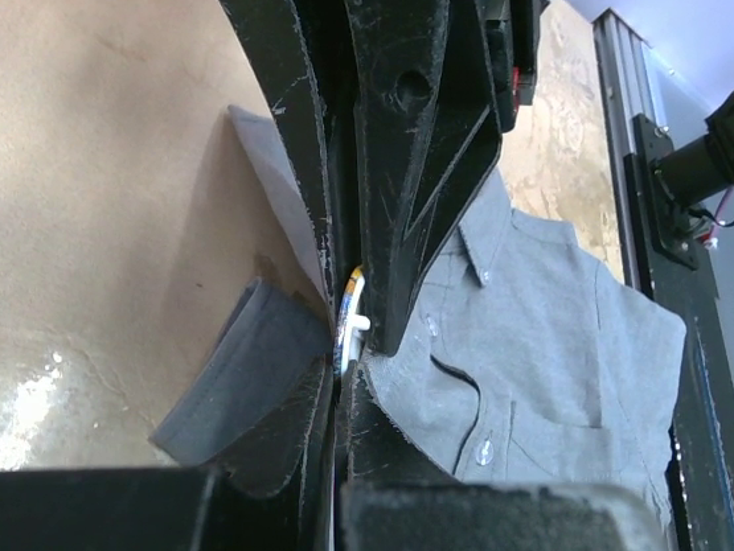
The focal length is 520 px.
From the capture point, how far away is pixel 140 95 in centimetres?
26.9

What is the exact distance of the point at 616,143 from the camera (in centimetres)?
60.4

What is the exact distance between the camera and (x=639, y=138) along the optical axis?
1.971ft

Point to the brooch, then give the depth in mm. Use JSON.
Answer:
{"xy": [356, 288], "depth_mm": 142}

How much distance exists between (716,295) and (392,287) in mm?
567

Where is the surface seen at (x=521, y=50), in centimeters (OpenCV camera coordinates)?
(4.4, -6.4, 14.8)

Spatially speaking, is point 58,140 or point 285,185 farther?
point 285,185

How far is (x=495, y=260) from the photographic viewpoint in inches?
14.26

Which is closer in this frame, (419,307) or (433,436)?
(433,436)

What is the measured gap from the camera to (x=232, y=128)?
29.4 centimetres

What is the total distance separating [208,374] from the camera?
8.66 inches

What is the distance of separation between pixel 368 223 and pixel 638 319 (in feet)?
1.258

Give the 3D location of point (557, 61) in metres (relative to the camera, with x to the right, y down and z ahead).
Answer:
(0.214, -0.240, 0.578)

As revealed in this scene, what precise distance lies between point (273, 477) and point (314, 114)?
3.41 inches

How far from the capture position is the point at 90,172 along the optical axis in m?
0.240

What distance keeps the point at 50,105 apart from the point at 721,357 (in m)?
0.601

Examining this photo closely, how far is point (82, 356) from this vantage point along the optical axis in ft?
0.687

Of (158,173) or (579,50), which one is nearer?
(158,173)
